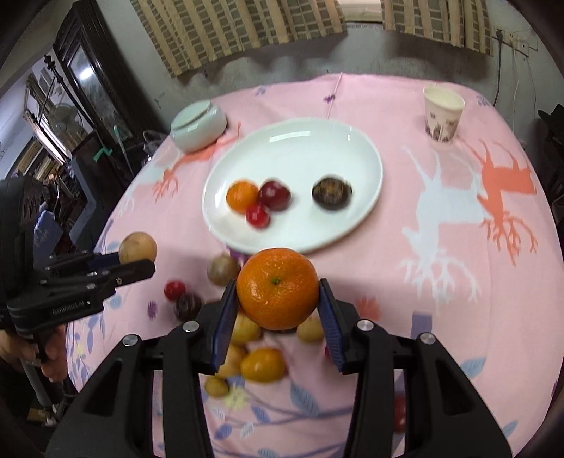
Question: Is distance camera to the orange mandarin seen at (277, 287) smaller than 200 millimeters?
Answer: yep

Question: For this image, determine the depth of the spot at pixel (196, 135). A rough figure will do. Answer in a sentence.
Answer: From where the picture was taken, the spot at pixel (196, 135) is about 411 millimeters away.

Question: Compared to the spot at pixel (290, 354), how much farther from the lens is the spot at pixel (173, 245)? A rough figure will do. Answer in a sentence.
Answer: Along the depth axis, the spot at pixel (173, 245) lies beyond the spot at pixel (290, 354) by 125 millimeters.

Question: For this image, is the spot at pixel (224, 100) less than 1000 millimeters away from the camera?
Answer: yep

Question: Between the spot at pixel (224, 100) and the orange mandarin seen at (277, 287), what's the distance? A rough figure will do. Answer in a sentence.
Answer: From the spot at pixel (224, 100) to the orange mandarin seen at (277, 287) it is 639 millimeters.

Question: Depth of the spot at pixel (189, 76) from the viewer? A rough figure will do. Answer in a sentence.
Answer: From where the picture was taken, the spot at pixel (189, 76) is about 937 millimeters away.

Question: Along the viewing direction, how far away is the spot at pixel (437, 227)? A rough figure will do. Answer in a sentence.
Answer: In camera coordinates, the spot at pixel (437, 227) has a depth of 207 millimeters.

